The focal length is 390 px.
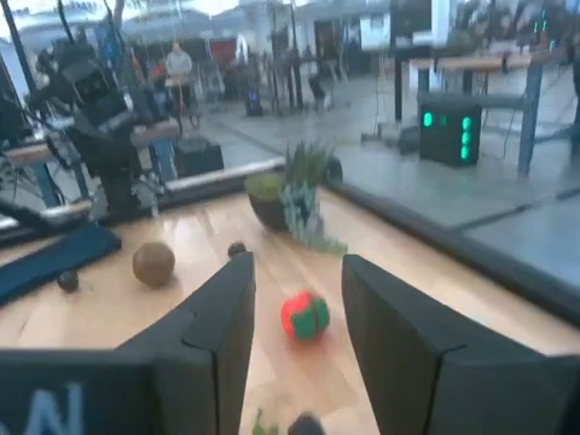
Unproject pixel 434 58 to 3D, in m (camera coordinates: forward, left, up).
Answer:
(3.211, -1.139, 1.262)

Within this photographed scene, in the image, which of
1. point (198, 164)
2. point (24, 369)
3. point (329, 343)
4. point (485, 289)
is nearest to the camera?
point (24, 369)

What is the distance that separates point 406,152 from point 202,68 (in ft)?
7.697

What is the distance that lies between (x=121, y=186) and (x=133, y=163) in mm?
56

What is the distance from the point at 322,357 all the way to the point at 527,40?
352.7 cm

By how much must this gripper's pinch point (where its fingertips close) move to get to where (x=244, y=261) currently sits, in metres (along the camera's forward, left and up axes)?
(-0.007, 0.014, 0.007)

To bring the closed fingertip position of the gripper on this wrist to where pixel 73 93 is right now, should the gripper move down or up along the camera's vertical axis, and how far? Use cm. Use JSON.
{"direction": "up", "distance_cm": 19.4}

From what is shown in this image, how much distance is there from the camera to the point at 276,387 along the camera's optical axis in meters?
0.309

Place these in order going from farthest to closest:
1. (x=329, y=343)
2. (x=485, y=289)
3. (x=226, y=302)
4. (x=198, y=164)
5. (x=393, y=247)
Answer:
(x=198, y=164), (x=393, y=247), (x=485, y=289), (x=329, y=343), (x=226, y=302)

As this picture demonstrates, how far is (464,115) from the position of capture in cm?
312.6

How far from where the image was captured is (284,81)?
4363mm

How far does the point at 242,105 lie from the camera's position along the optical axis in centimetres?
442.1

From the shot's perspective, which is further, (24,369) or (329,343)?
(329,343)

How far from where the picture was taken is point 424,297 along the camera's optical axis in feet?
0.267

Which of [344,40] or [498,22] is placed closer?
[498,22]

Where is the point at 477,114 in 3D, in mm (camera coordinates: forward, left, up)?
(3158, -1448, 801)

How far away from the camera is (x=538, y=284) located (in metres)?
0.379

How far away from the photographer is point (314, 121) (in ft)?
13.889

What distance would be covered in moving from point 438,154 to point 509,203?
0.959 m

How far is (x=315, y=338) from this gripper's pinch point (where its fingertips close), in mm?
265

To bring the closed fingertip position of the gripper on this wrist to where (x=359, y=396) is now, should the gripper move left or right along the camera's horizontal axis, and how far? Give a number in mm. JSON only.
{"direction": "right", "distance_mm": 48}

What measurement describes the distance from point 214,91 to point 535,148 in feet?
10.377

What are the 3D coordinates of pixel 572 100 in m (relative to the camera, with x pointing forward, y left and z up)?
(3.557, -2.420, 1.004)

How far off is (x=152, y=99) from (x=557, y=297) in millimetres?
547

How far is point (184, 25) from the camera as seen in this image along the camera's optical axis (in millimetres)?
4124

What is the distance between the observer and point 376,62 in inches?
165.94

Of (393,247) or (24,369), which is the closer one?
(24,369)
